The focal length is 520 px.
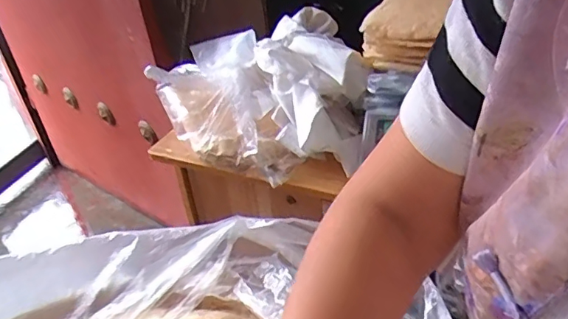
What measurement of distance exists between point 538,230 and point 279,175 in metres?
0.637

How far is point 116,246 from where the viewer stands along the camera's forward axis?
0.626 metres

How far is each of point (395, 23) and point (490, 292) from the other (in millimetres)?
608

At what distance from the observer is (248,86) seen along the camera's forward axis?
0.935m

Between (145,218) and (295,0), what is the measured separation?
1408 mm

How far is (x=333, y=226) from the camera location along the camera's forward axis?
1.194 feet

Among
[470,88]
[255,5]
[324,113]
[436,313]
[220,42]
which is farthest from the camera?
[255,5]

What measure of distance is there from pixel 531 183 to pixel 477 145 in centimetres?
5.1

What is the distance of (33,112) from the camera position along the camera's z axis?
240.0 cm

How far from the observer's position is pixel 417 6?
0.827 m

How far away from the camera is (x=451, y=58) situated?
0.297 metres

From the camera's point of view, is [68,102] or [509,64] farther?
[68,102]

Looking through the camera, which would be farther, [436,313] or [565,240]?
[436,313]

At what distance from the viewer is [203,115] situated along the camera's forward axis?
0.925 metres

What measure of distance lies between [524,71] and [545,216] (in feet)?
0.233

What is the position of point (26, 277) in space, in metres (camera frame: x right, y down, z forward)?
(-0.316, 0.145, 0.647)

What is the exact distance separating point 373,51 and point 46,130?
2.067m

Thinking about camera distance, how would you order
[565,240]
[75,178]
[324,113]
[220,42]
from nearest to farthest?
[565,240]
[324,113]
[220,42]
[75,178]

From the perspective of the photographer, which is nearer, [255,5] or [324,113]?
[324,113]

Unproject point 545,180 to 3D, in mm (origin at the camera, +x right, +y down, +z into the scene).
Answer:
(117, 10, 232)

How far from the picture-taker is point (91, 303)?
60.7 centimetres

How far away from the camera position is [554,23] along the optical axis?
23.3 centimetres

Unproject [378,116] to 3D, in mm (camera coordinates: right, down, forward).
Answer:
(153, -70, 838)
